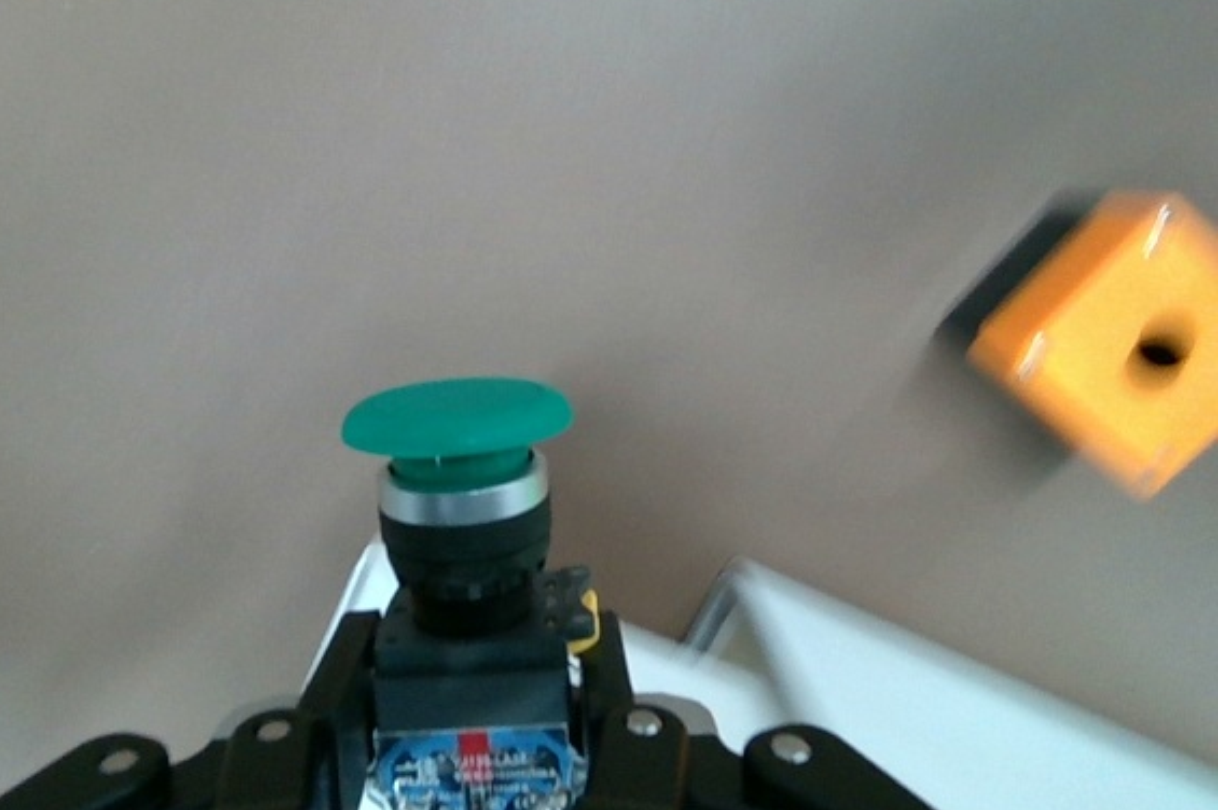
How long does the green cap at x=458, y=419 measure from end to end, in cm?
about 3.6 centimeters
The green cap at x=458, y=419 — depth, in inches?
about 5.2 inches
